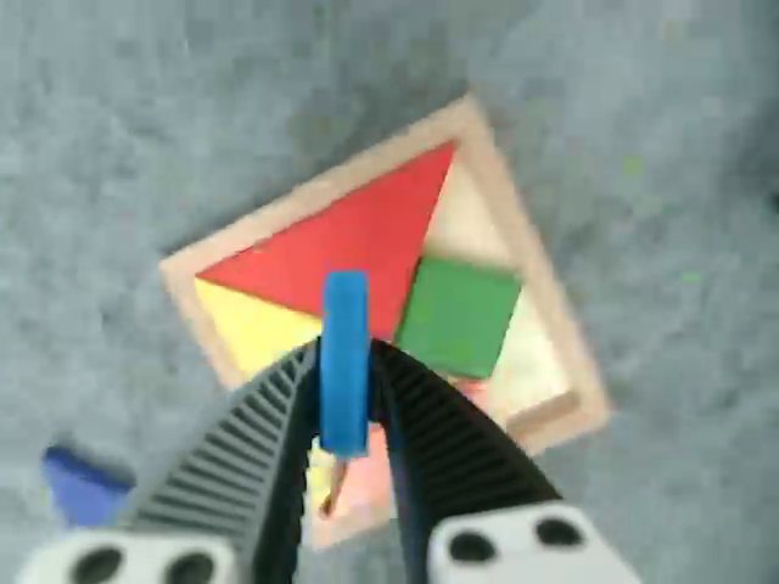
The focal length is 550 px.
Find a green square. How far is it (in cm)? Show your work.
Location: (459, 318)
Endpoints: (408, 300), (506, 331)
Span in the image = √((506 − 408)² + (331 − 300)²) = 103 px
Actual span ≈ 3.5 cm
Depth = focal length × actual span / span in the image = 550 × 3.5 / 103 = 18.7 cm
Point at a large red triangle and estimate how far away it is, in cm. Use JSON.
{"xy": [353, 237], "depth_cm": 17.4}
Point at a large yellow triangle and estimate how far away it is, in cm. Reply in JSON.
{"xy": [251, 330], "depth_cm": 18.7}
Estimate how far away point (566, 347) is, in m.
0.18
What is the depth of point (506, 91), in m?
0.17
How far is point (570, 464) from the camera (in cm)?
19.9
